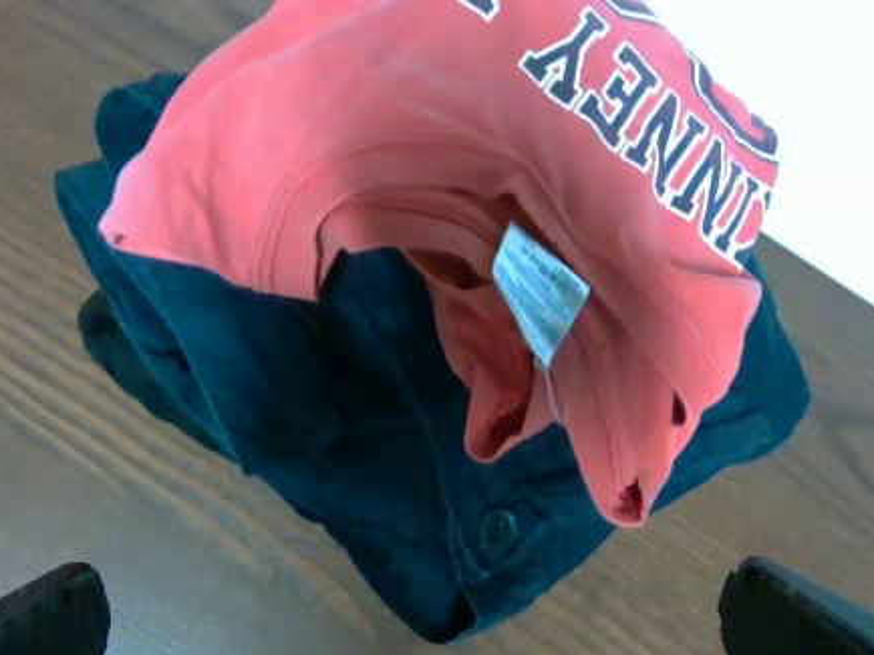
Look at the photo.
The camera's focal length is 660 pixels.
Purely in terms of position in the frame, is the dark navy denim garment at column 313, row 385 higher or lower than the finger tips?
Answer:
Higher
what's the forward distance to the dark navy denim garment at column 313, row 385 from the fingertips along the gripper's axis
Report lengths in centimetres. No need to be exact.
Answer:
About 14 cm
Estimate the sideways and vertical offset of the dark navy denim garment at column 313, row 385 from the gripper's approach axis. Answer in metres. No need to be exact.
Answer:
0.04 m left; 0.04 m down
